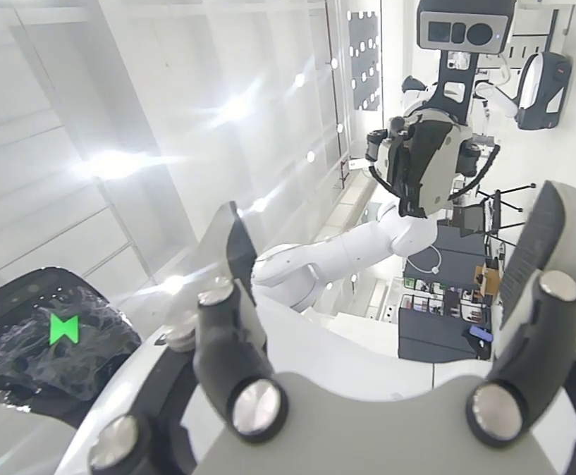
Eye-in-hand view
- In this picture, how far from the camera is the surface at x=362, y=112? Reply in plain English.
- 7.30m from the camera.
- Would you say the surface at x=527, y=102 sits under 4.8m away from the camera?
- yes
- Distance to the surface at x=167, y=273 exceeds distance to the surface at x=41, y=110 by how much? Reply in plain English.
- 1.73m farther.
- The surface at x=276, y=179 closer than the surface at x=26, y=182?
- no
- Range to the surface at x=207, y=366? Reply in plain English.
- Roughly 0.09m from the viewpoint.
